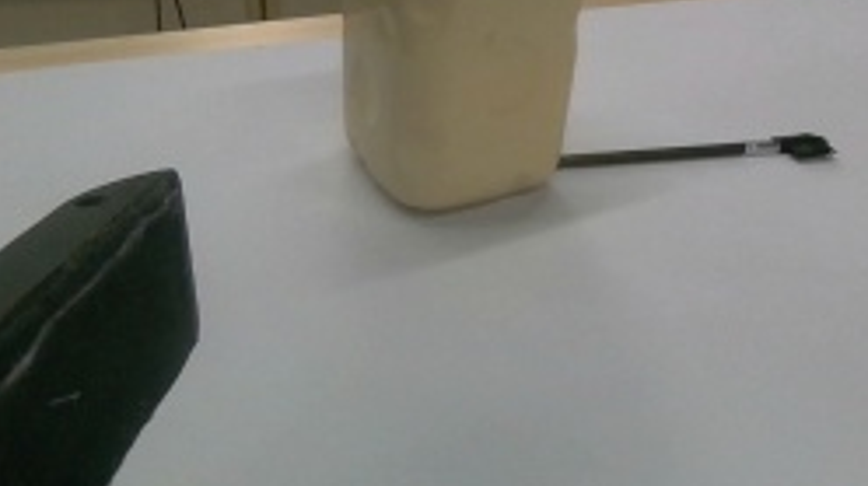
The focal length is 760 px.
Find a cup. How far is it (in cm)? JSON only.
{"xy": [467, 50], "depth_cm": 28.0}
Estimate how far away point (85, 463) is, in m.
0.068
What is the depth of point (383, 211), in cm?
31.8
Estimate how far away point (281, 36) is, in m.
0.534
